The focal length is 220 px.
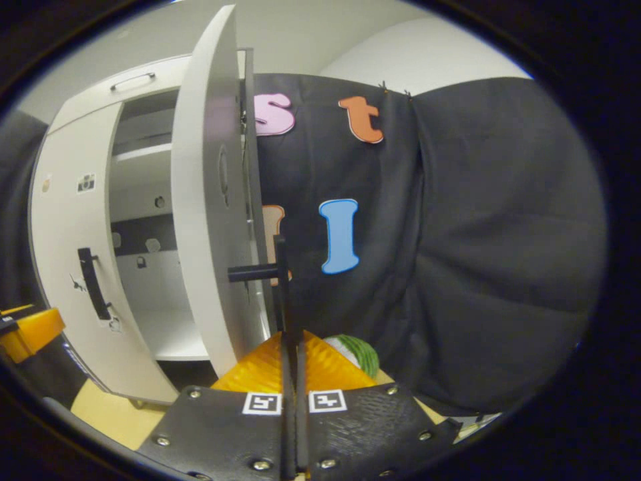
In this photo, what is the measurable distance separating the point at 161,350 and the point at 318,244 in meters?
0.581

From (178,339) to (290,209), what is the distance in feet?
1.698

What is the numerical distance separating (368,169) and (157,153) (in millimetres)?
670

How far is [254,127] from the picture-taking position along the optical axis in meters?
0.280

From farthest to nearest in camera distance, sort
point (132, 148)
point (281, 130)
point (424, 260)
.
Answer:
point (424, 260) → point (281, 130) → point (132, 148)

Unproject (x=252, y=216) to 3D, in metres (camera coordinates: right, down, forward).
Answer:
(-0.100, -0.041, 0.301)

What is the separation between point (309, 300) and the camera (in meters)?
0.753

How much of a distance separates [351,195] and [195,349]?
2.265 feet

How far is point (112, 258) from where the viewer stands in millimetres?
208

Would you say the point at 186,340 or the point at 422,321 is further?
the point at 422,321

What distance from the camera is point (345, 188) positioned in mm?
712

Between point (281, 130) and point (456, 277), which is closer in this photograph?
point (281, 130)

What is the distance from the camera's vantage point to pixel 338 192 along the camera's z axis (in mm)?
703

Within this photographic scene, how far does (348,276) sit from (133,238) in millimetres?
734

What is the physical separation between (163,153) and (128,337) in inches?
14.72

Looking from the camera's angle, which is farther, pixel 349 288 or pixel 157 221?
pixel 349 288

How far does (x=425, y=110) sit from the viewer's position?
2.257 feet

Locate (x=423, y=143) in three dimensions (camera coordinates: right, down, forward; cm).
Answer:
(45.6, -46.4, 75.1)

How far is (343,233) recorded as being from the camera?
0.743 m

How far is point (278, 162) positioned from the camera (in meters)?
0.600

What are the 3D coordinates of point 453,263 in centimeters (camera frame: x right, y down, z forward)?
(53.3, 9.7, 72.7)

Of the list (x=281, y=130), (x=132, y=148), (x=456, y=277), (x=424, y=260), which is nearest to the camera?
(x=132, y=148)

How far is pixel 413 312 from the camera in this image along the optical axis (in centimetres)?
97.4
